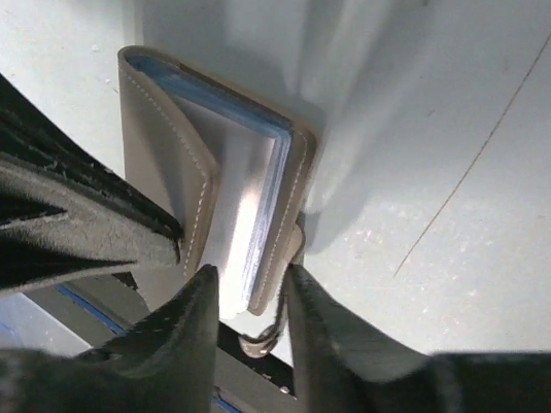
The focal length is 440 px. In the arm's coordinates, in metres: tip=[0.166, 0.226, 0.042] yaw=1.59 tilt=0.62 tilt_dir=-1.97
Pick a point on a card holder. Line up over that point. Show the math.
Card holder: pixel (191, 136)
Spot straight below the gripper: (274, 249)
Offset right in the picture: about -0.022 m
Offset up in the picture: about 0.043 m
Picture right, in the arm's axes = (cos(yaw), sin(yaw)) = (cos(1.59), sin(1.59)) = (-0.019, 1.000)
Picture up, in the arm's axes = (-sin(yaw), cos(yaw)) = (-1.000, -0.019)
Move = offset right * picture right + offset up * picture up = -0.022 * (-0.019, 1.000) + 0.043 * (-1.000, -0.019) = (-0.043, -0.023) m
Target = tip + move = (0.166, 0.226) + (-0.043, -0.023) = (0.123, 0.203) m
Distance to move = sqrt((-0.043)^2 + (-0.023)^2) = 0.049 m
Already lined up (within 0.02 m)? 0.049 >= 0.02, so no
